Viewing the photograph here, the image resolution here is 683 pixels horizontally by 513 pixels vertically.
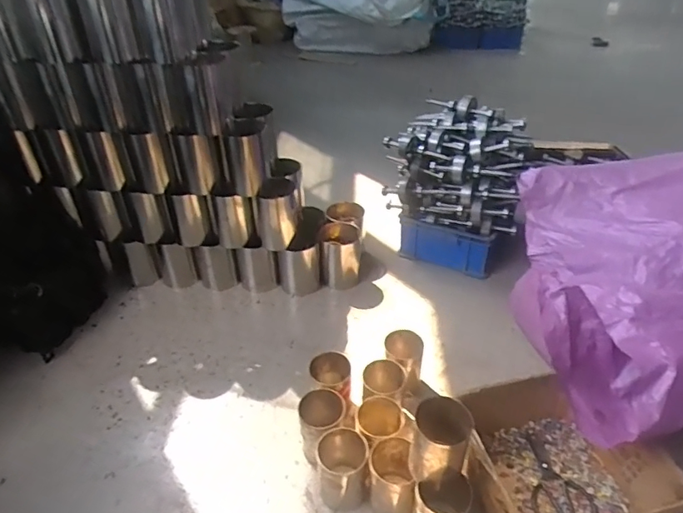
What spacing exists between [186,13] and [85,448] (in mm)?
931

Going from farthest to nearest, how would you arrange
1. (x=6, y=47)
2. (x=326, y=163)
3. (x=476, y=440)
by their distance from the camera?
(x=326, y=163), (x=6, y=47), (x=476, y=440)

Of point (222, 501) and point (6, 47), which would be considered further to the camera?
point (6, 47)

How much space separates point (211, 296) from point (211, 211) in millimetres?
246

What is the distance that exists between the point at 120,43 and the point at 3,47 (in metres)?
0.255

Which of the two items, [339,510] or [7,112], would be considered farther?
[7,112]

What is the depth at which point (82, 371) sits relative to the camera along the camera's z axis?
114.2 centimetres

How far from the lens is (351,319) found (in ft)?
4.314

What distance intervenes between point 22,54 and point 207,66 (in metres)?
0.403

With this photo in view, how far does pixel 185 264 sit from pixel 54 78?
54.3 centimetres

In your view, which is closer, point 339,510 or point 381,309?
point 339,510

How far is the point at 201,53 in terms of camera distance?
3.597 feet

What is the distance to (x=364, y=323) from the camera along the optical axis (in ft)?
4.258

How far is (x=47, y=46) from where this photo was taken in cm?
104.9

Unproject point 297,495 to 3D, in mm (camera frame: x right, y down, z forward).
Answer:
(-84, 459, 935)

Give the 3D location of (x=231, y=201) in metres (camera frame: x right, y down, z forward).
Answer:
(-0.280, -0.140, 1.249)

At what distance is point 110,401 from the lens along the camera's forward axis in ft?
3.553

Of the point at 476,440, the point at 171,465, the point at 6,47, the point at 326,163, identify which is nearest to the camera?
the point at 476,440

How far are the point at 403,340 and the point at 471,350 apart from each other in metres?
0.243

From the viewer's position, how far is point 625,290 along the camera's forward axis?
845mm

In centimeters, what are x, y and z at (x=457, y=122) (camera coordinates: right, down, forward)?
(33.1, -38.4, 139.1)

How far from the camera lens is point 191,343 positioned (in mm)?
1223

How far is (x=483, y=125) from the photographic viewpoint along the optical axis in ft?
4.310
